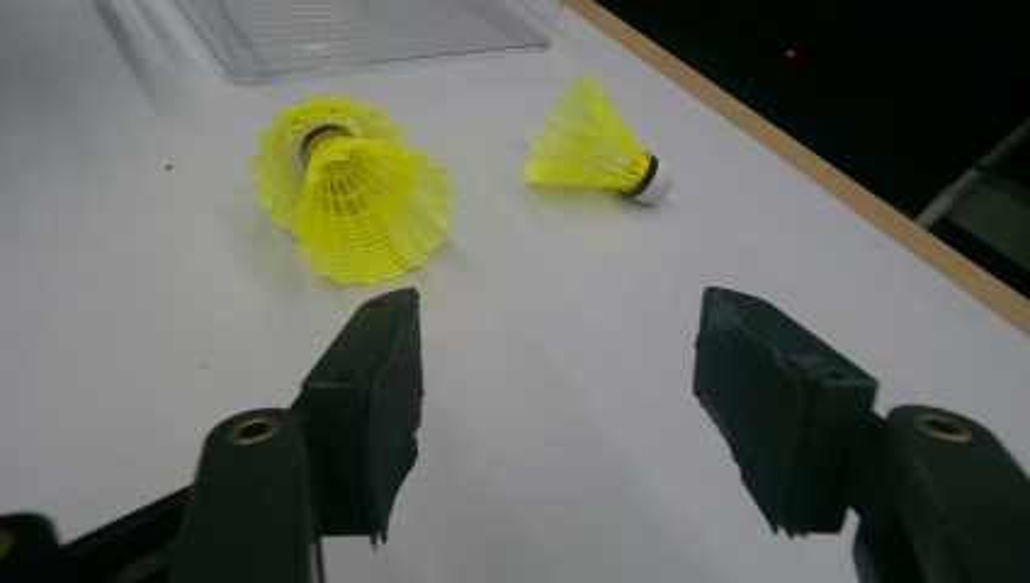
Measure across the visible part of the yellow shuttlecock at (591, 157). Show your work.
Actual span: about 4.8 cm
Edge pixels: (558, 184), (629, 128)
Span in pixels = sqrt((629 - 558)^2 + (184 - 128)^2) = 90 px
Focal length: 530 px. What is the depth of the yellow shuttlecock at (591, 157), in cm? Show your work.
Distance from the camera = focal length * actual span / span in pixels = 530 * 4.8 / 90 = 28.3 cm
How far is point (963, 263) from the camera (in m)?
0.405
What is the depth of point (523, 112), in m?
0.353
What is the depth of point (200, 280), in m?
0.205
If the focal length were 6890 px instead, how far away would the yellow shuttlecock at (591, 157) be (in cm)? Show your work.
Distance from the camera = focal length * actual span / span in pixels = 6890 * 4.8 / 90 = 367.5 cm
